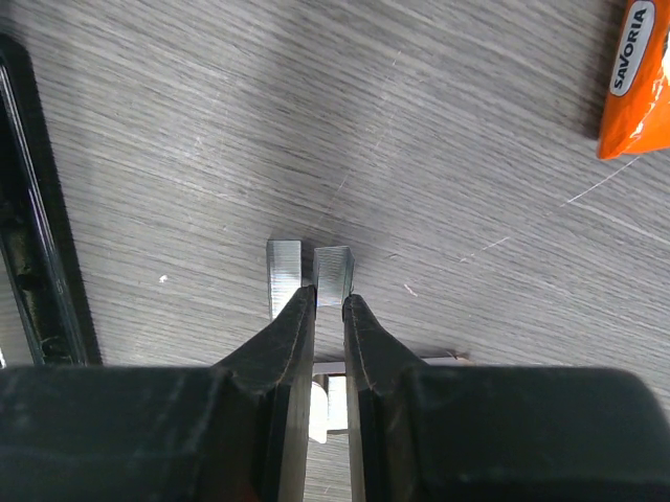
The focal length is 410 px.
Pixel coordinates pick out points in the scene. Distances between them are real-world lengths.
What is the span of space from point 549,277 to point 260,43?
0.142 meters

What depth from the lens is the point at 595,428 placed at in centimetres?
3.1

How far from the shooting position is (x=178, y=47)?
0.115 meters

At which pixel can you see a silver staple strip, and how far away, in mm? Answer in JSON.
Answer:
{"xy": [335, 271], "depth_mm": 151}

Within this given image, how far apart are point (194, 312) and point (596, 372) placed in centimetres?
15.0

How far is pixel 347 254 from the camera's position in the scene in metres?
0.151

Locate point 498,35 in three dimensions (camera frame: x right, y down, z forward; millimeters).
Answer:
(48, -64, 121)

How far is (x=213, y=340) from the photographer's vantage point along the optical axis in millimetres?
170

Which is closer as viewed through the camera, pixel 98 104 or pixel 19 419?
pixel 19 419

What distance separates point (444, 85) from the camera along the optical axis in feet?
0.417

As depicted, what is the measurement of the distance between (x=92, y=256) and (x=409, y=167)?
0.382 ft

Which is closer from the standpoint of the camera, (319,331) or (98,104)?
(98,104)

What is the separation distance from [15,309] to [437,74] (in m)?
0.153

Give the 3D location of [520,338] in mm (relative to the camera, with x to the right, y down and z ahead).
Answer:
(84, 40, 187)

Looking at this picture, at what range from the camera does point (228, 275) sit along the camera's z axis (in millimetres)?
155

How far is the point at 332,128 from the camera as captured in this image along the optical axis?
0.131m

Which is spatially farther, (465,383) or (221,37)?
(221,37)

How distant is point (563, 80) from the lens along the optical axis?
130mm

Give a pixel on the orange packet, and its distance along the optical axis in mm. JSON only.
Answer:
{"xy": [634, 80], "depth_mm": 112}
